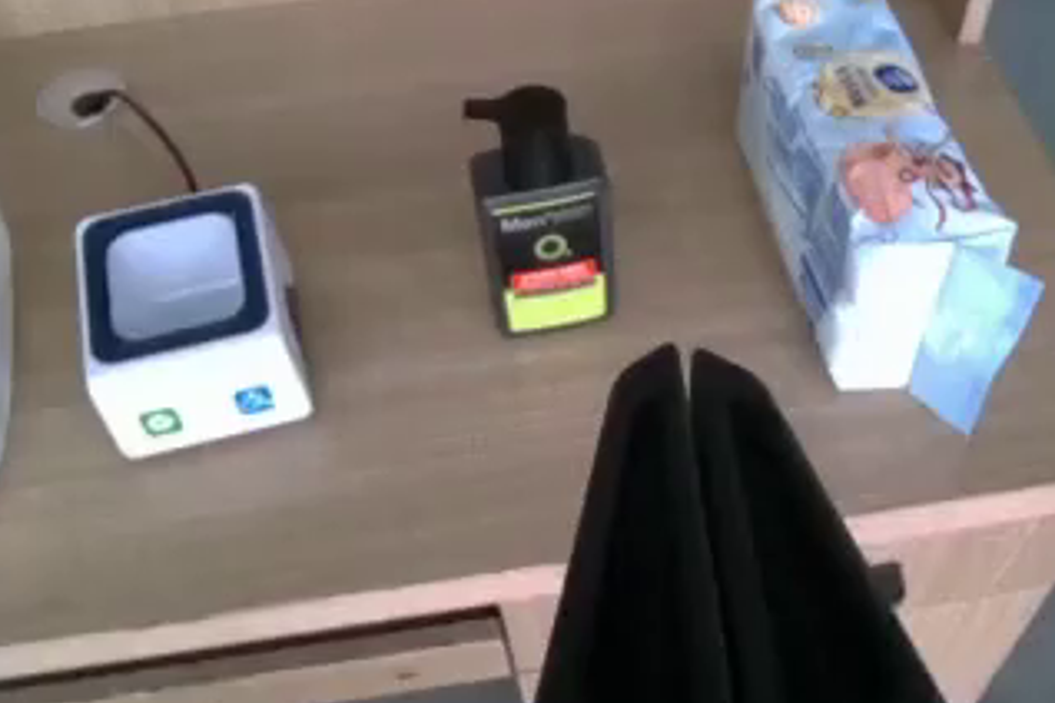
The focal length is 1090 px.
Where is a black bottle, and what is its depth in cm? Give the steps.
Position in the image: (539, 180)
Endpoints: (478, 218), (609, 195)
Apparent span = sqrt((609 - 478)^2 + (218 - 195)^2) = 133 px
Actual span ≈ 6.1 cm
Depth = focal length * actual span / apparent span = 1090 * 6.1 / 133 = 50.0 cm
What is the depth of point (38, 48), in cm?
66.8
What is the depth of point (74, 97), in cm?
64.1
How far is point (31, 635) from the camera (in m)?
0.45
